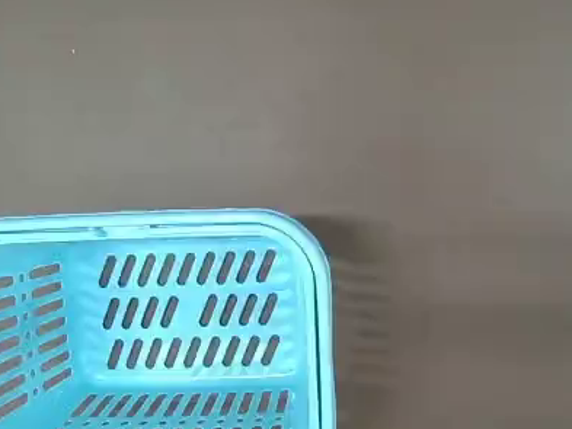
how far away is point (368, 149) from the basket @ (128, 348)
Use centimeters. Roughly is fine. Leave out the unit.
34

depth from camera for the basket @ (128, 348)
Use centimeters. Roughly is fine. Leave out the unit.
64

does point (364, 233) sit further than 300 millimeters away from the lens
Yes.

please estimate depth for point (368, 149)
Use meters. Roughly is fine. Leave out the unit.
0.60

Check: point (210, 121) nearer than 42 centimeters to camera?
No.

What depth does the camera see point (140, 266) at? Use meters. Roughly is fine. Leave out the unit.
0.63

